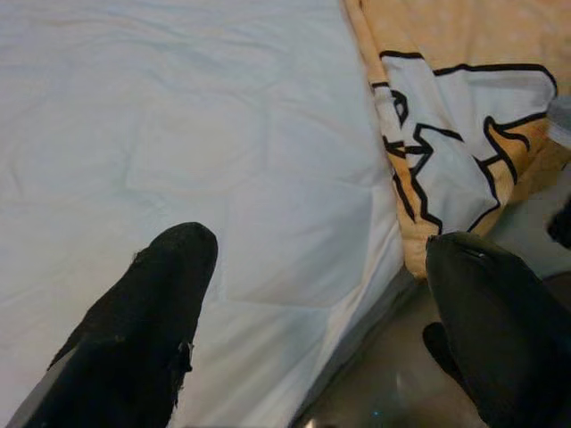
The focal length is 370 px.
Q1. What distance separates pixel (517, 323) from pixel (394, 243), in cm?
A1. Close to 24.4 centimetres.

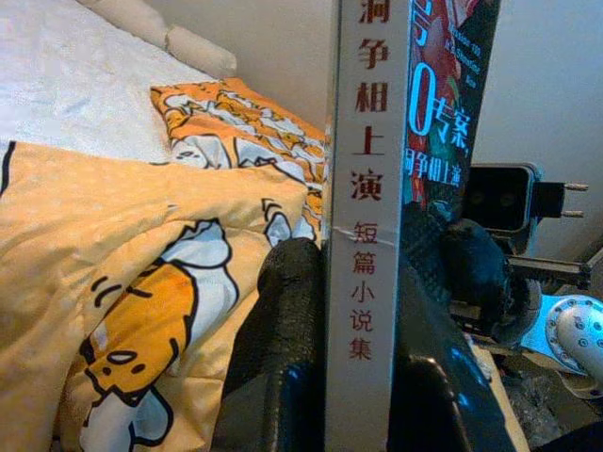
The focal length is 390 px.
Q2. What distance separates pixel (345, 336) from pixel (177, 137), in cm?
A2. Close to 76.5 centimetres.

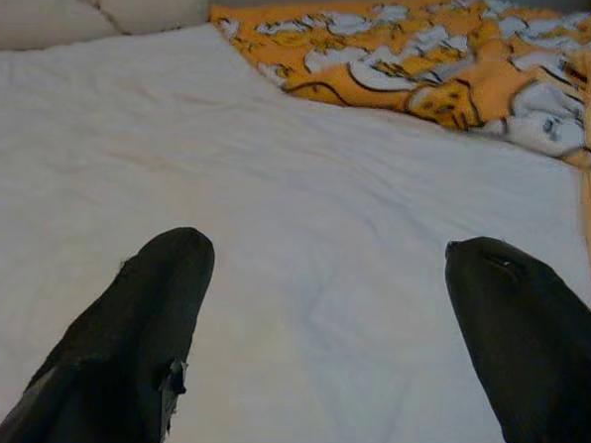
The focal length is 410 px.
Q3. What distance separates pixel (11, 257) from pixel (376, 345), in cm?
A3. Close to 37.0 centimetres.

